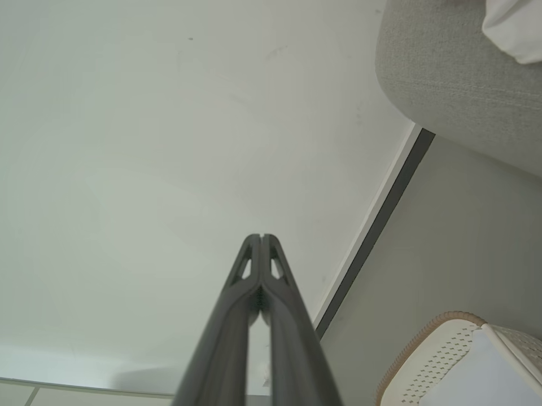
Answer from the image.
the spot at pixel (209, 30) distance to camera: 54.4 cm.
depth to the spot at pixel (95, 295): 79.6 cm.
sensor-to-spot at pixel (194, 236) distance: 74.4 cm.
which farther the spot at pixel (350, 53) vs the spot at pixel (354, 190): The spot at pixel (354, 190).
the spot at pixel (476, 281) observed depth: 50.7 cm.
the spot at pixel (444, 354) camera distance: 44.1 cm.
